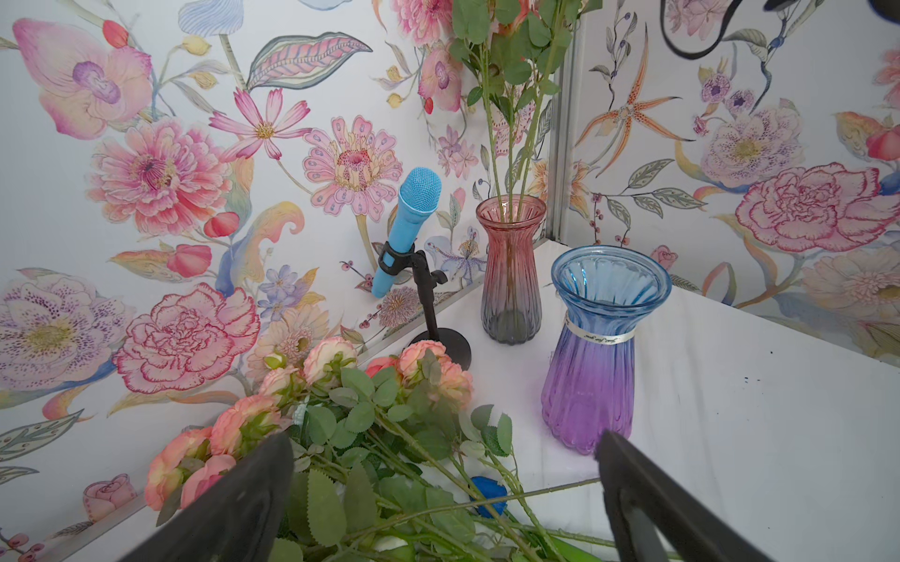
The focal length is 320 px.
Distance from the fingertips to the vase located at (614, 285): 289 millimeters.
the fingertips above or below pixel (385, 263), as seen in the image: Below.
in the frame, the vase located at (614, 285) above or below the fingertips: Above.
